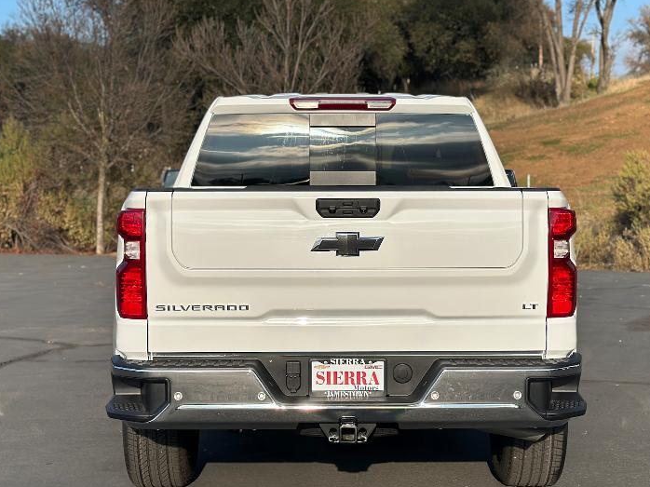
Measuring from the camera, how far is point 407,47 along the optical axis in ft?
166

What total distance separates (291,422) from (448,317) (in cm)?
83

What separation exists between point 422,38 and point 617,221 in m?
31.4

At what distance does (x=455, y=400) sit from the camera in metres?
4.99

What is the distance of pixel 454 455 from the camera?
21.6 feet

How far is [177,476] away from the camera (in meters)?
5.77

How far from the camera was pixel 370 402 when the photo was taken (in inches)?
198

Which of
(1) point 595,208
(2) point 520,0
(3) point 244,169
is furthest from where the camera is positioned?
(2) point 520,0

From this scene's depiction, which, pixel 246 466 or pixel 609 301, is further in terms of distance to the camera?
pixel 609 301

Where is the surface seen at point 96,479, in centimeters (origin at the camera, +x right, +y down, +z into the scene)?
(-121, 125, 608)

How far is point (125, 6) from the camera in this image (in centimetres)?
2254

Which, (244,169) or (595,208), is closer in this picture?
(244,169)

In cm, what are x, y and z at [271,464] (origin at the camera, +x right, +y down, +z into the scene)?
(-30, 124, 642)

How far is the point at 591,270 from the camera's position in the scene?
58.4ft

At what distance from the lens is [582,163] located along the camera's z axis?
103 ft

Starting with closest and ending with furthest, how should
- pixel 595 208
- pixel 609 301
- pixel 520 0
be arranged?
pixel 609 301 < pixel 595 208 < pixel 520 0

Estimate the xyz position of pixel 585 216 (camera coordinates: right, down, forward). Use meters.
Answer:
(5.20, -0.54, 22.41)

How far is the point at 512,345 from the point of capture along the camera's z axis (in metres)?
5.00

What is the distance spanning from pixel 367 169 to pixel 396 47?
4337cm

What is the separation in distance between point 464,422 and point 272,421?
843 mm

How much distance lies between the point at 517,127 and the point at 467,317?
36546 millimetres

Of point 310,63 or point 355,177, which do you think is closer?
point 355,177

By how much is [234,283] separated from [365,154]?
1.78 m
